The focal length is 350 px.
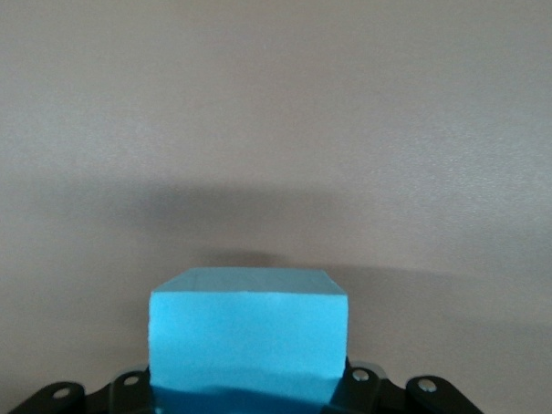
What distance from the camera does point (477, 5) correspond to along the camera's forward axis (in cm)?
20.0

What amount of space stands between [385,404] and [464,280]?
0.130 m

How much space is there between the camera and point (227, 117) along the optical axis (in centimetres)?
22.4

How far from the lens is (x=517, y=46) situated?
0.198m

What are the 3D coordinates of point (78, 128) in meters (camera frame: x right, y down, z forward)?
(-0.135, -0.054, 0.240)

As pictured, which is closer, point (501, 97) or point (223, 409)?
point (223, 409)

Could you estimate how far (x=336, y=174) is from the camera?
215mm

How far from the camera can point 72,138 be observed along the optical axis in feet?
0.790

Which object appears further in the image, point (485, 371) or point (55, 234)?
point (55, 234)

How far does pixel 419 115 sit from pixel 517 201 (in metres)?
0.075

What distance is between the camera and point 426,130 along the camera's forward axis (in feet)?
0.678

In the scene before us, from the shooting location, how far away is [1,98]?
0.248 metres

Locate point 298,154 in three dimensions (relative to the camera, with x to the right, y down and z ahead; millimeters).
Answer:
(14, -32, 218)

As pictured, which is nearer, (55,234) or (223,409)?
(223,409)

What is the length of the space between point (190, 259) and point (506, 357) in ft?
0.663

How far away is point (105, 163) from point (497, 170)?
24.6cm

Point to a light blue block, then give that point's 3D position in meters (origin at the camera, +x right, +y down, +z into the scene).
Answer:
(248, 337), at (-0.008, 0.040, 0.107)

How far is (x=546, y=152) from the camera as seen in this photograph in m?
0.197
